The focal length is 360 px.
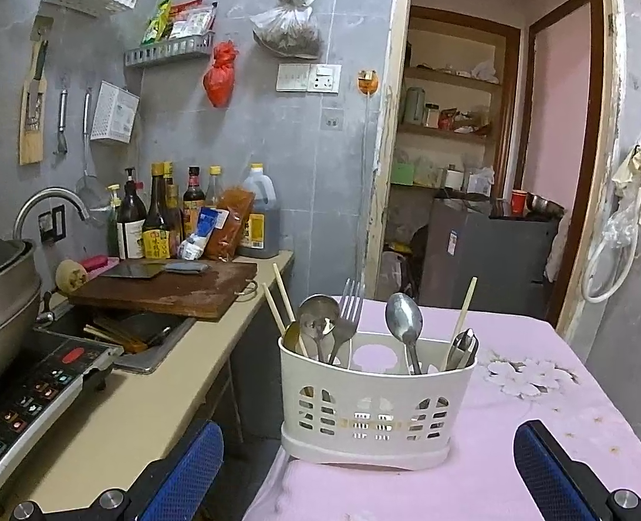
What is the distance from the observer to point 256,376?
1179mm

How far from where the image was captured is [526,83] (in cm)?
176.7

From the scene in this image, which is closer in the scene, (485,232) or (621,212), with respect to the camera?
(621,212)

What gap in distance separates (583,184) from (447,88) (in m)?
1.42

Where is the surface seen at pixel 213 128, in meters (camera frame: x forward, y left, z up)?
(0.984, 0.319, 0.392)

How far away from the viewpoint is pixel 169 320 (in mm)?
627

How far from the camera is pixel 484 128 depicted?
2076 mm

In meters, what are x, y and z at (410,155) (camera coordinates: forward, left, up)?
(2.235, -0.558, 0.697)

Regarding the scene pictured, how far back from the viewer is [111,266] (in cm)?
84.5

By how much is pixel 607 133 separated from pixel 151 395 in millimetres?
1341

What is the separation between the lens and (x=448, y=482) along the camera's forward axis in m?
0.30

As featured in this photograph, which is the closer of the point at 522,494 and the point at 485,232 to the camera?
the point at 522,494

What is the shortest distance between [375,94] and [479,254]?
2.586ft

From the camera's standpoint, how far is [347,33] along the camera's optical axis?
86.9 centimetres

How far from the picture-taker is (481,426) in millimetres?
383

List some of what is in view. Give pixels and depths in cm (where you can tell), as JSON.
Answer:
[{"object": "holder", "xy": [378, 402], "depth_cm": 29.9}, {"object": "cooktop", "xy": [11, 417]}, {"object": "fork", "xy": [347, 316], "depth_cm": 35.8}, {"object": "ladle", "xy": [317, 316], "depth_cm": 34.2}, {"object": "table", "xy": [482, 513], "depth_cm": 25.4}, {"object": "spoon", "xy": [405, 322], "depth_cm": 35.8}]

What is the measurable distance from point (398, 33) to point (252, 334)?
101.8cm
